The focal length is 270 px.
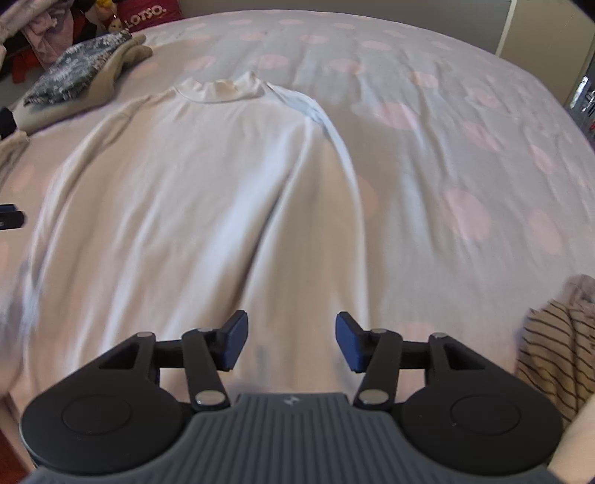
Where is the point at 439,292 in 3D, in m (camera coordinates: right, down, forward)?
(0.141, 0.040, 0.239)

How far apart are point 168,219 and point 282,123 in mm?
196

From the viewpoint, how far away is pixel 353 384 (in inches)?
8.06

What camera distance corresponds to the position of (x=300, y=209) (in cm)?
27.9

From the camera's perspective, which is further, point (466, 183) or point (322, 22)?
point (322, 22)

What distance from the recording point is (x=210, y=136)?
33.7 centimetres

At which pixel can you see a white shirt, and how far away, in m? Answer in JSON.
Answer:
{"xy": [193, 194], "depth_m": 0.292}

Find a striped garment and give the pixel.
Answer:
[558, 353]

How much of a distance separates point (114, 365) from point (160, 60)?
693 millimetres

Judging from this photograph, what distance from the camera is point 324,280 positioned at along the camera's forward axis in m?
0.248

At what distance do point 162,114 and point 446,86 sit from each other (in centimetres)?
52.8

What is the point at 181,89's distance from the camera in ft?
1.277

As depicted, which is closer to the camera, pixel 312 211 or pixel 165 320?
pixel 165 320

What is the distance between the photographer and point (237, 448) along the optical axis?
0.137 ft

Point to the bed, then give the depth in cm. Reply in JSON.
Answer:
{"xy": [446, 111], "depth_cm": 37.5}

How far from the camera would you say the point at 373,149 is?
325mm

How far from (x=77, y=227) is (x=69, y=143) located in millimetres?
244

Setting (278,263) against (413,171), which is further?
(413,171)

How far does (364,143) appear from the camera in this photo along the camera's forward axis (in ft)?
1.081

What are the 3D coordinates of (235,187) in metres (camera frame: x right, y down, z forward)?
(-0.063, -0.069, 0.295)
